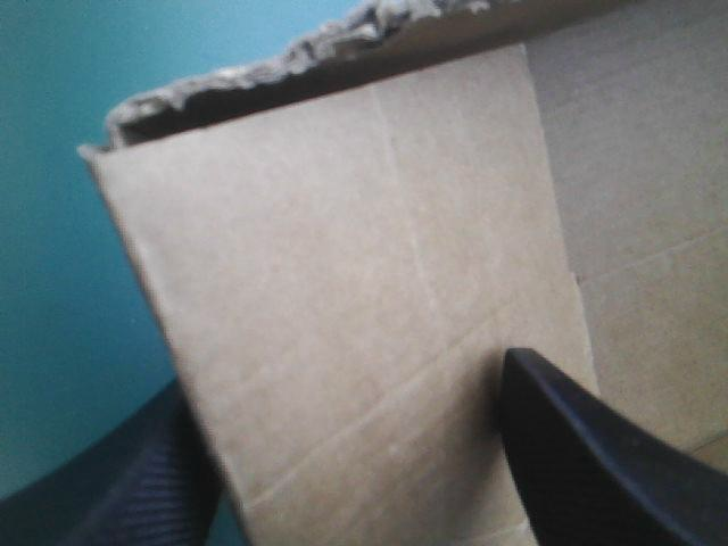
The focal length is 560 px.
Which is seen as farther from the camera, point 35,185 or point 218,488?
point 35,185

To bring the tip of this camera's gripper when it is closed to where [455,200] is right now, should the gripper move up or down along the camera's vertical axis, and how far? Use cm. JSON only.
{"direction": "up", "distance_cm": 4.1}

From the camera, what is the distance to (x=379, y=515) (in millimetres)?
103

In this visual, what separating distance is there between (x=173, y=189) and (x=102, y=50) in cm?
28.7

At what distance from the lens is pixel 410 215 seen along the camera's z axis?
0.110 meters

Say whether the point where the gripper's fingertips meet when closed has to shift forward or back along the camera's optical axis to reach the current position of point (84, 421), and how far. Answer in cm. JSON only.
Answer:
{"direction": "forward", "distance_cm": 15.0}

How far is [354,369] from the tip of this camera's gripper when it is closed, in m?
0.024

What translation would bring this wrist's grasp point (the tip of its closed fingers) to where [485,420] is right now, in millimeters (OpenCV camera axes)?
(26, 8, 6)

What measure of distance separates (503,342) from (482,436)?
22mm

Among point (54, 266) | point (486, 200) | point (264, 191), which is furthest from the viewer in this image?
point (54, 266)

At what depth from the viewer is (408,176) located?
110 mm

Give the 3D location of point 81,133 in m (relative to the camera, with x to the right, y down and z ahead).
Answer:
(-0.149, -0.060, 0.304)

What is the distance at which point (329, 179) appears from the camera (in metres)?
0.095

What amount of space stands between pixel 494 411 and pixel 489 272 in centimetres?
3.1

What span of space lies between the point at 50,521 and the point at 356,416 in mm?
49

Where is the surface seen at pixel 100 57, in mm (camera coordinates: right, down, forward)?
(-144, -105, 316)

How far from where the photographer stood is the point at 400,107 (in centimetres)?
10.9

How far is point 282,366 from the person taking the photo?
8.8cm

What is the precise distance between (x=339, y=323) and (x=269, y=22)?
292mm

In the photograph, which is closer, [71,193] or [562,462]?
[562,462]

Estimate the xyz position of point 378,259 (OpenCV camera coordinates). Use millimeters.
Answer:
(3, 3, 103)

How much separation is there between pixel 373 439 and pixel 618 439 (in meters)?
0.041

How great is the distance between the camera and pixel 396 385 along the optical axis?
10.6 centimetres

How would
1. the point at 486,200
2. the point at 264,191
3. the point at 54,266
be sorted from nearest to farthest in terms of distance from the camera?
1. the point at 264,191
2. the point at 486,200
3. the point at 54,266

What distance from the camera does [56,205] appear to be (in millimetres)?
292

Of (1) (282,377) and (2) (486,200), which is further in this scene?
(2) (486,200)

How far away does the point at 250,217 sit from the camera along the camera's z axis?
85 mm
